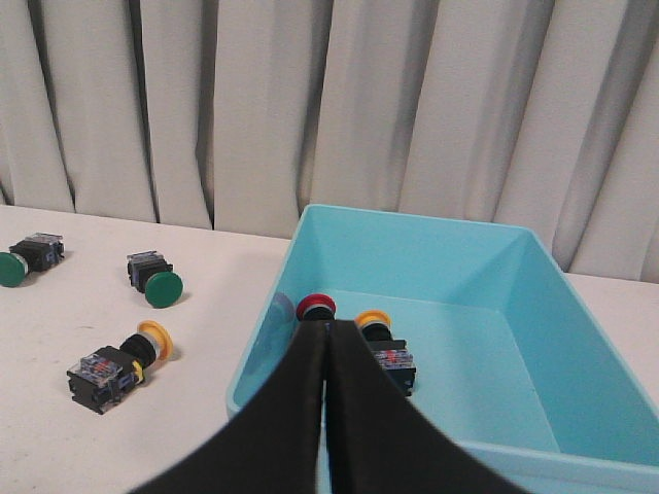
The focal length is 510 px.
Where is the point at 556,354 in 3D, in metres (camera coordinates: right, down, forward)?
(0.190, 0.098, 0.422)

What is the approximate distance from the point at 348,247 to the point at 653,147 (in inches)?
14.38

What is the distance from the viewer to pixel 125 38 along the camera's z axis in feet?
1.97

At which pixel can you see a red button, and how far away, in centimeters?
[316, 307], 46.9 centimeters

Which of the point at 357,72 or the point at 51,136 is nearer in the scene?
the point at 357,72

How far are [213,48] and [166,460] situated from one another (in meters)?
0.46

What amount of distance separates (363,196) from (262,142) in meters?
0.15

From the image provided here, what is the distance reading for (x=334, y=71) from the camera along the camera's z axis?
585 millimetres

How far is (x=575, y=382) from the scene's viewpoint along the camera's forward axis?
38.5 cm

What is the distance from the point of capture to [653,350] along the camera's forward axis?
21.04 inches

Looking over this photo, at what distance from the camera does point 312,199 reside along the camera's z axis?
67.2 cm

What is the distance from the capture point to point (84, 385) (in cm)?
38.3

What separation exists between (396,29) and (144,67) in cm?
30.7

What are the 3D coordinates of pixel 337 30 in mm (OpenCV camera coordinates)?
(12, -227, 565)

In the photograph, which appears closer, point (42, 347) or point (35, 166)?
point (42, 347)

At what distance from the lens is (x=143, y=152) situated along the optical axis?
0.67 meters

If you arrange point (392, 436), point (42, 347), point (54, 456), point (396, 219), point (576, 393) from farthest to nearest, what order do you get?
point (396, 219)
point (42, 347)
point (576, 393)
point (54, 456)
point (392, 436)

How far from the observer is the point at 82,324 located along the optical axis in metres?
0.49
